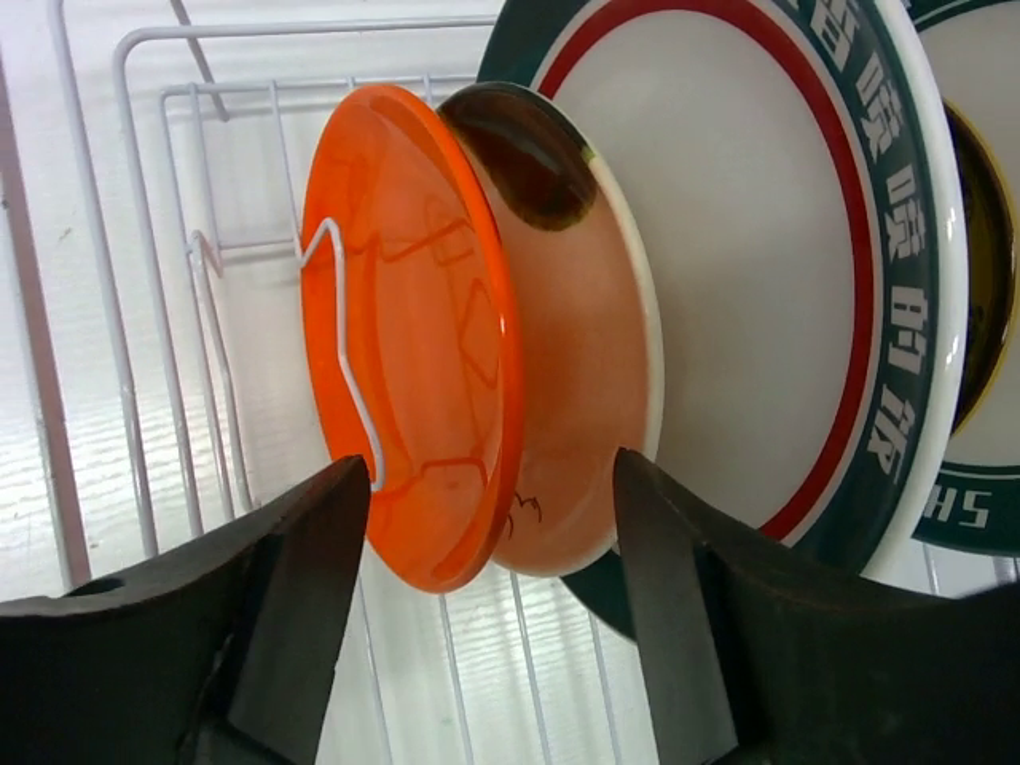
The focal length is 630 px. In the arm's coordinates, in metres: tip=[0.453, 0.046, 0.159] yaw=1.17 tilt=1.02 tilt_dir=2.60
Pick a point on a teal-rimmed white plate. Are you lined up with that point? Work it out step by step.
Teal-rimmed white plate: at (770, 134)
Where the gripper would land, going straight down: (491, 468)
Error right in the image ~ 0.053 m
Error up in the image ~ 0.068 m
Image right, in the arm's axes = (cos(yaw), sin(yaw)) = (cos(1.17), sin(1.17)) = (0.390, 0.921)
Image up, in the arm's axes = (-sin(yaw), cos(yaw)) = (-0.921, 0.390)
Move = error right * image right + error up * image up = 0.053 * (0.390, 0.921) + 0.068 * (-0.921, 0.390) = (-0.042, 0.075) m
Target = tip + move = (0.453, 0.046) + (-0.042, 0.075) = (0.411, 0.121) m
Length of the move = sqrt((-0.042)**2 + 0.075**2) = 0.086 m
Lined up (within 0.02 m)? 0.086 >= 0.02, so no
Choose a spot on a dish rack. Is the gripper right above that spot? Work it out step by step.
Dish rack: at (156, 410)
Where the gripper would land, going straight down: (491, 468)
Error right in the image ~ -0.111 m
Error up in the image ~ 0.024 m
Image right, in the arm's axes = (cos(yaw), sin(yaw)) = (cos(1.17), sin(1.17)) = (0.390, 0.921)
Image up, in the arm's axes = (-sin(yaw), cos(yaw)) = (-0.921, 0.390)
Move = error right * image right + error up * image up = -0.111 * (0.390, 0.921) + 0.024 * (-0.921, 0.390) = (-0.065, -0.093) m
Target = tip + move = (0.453, 0.046) + (-0.065, -0.093) = (0.388, -0.047) m
Length of the move = sqrt((-0.065)**2 + (-0.093)**2) = 0.113 m
Lined up (within 0.02 m)? 0.113 >= 0.02, so no
